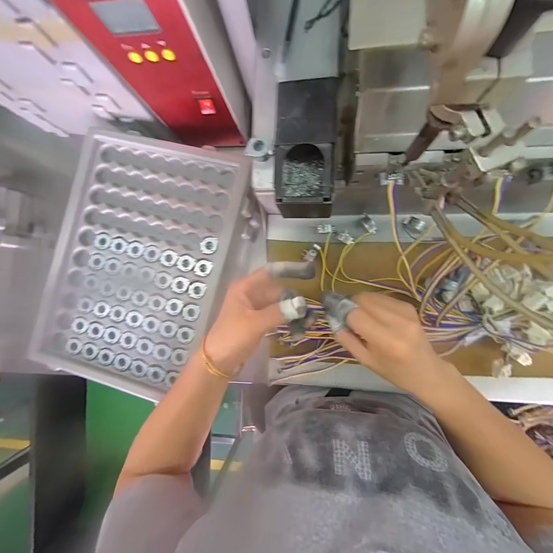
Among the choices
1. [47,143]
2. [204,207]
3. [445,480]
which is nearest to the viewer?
[445,480]

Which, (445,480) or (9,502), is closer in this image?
(445,480)

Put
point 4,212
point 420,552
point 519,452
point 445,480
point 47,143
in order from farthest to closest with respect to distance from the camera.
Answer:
point 47,143 → point 4,212 → point 519,452 → point 445,480 → point 420,552

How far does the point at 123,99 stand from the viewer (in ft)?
1.25

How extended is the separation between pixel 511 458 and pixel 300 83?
0.40m

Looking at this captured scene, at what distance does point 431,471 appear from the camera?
0.20 metres

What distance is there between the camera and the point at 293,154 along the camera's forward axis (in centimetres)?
28.8

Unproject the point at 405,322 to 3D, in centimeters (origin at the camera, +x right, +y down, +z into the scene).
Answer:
(10.6, 3.8, 20.9)

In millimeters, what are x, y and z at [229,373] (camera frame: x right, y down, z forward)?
(-50, 104, 272)

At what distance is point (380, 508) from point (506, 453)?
0.15 m

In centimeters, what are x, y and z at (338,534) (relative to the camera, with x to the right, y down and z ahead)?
(4.2, 17.4, 17.2)

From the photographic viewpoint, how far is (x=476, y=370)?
347 millimetres

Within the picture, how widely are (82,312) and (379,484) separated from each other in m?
0.47

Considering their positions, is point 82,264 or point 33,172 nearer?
point 82,264

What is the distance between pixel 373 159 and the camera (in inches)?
8.80

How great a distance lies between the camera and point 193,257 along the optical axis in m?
0.40

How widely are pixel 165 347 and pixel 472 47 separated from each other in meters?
0.43

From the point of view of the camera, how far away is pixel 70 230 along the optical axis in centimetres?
41.9

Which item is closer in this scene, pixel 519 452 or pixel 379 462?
pixel 379 462

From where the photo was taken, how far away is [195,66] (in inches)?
11.56

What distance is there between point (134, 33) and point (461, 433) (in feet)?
1.69

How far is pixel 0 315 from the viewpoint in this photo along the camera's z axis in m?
0.52

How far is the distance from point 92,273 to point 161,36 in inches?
13.61
